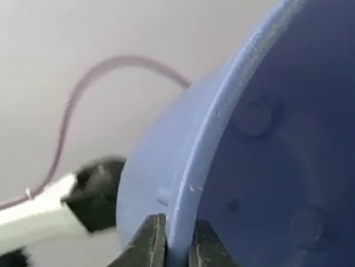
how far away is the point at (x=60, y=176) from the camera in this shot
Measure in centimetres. 93.8 cm.
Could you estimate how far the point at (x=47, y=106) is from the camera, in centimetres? 88.3 cm.
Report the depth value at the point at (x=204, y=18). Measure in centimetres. 82.9 cm.
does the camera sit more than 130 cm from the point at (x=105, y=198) No.
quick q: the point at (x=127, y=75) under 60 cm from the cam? No.
